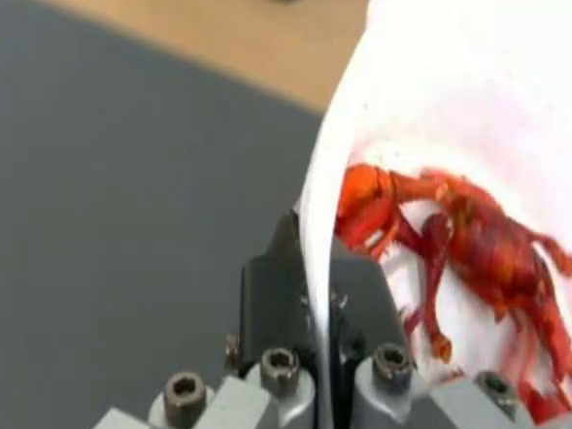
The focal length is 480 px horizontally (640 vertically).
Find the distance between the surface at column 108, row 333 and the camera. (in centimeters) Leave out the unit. 31.0
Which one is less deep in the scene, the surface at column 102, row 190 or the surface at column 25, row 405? surface at column 25, row 405
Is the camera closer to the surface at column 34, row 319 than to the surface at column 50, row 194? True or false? True.
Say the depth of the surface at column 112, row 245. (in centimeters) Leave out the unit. 34.1
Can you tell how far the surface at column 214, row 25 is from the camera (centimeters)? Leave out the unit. 53.5
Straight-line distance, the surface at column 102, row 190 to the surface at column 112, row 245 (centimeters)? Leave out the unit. 3.7
